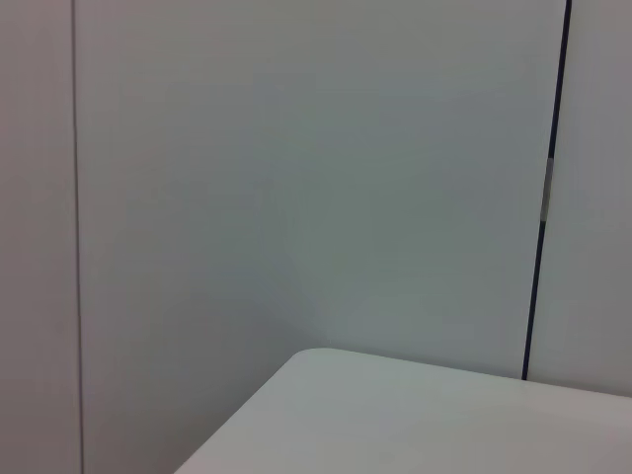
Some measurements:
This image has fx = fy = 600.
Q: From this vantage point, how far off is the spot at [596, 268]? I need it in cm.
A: It's about 42.8 cm away.
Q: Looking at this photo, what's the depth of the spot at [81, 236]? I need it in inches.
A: Maybe 22.0 in.
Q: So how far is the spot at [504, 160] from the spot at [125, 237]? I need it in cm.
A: Looks like 32.8 cm.
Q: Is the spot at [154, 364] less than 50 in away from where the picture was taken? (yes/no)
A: Yes
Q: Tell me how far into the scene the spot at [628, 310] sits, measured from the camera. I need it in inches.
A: It's roughly 16.8 in from the lens.
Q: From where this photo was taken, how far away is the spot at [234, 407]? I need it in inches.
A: Around 21.3 in.
